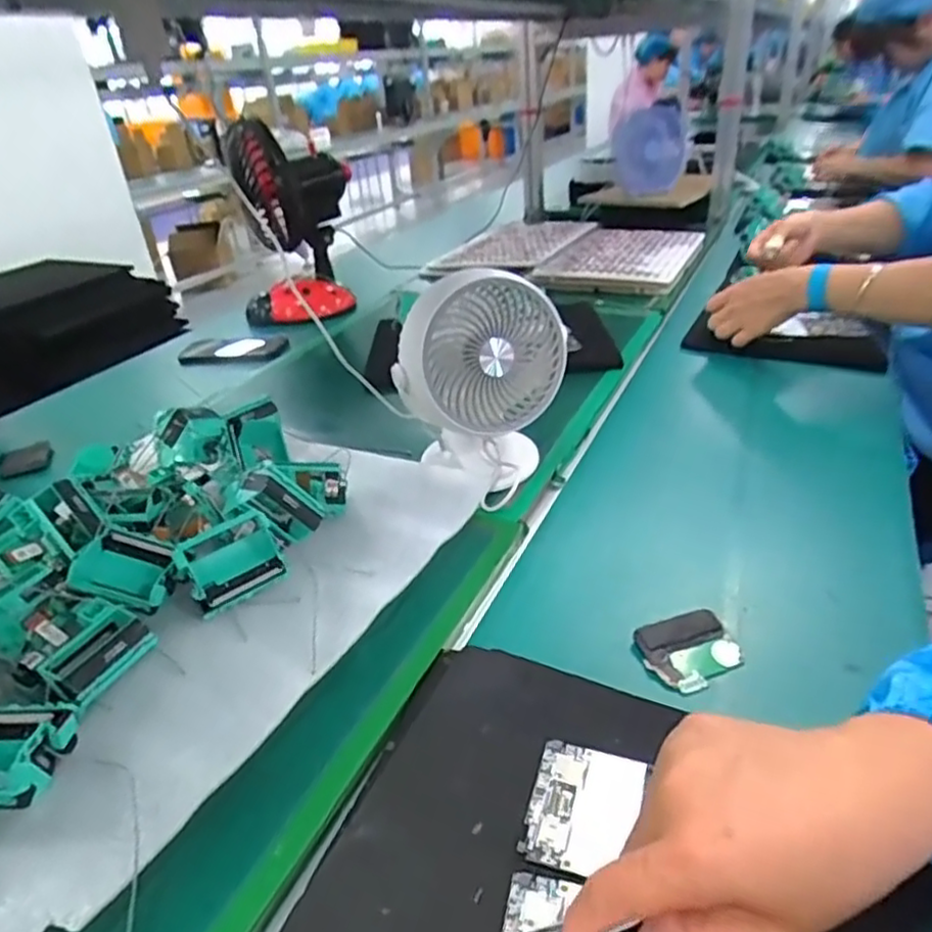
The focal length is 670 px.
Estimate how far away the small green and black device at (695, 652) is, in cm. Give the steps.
Opposite edges: (646, 670), (721, 622)
True size ≈ 6.2 cm
Apparent size = √((721 − 646)² + (670 − 622)²) = 89 px
Distance = focal length × true size / apparent size = 670 × 6.2 / 89 = 46.7 cm
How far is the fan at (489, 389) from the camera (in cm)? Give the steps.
Opposite edges: (488, 268), (488, 511)
True size ≈ 22.1 cm
Apparent size = 511 − 268 = 243 px
Distance = focal length × true size / apparent size = 670 × 22.1 / 243 = 60.9 cm
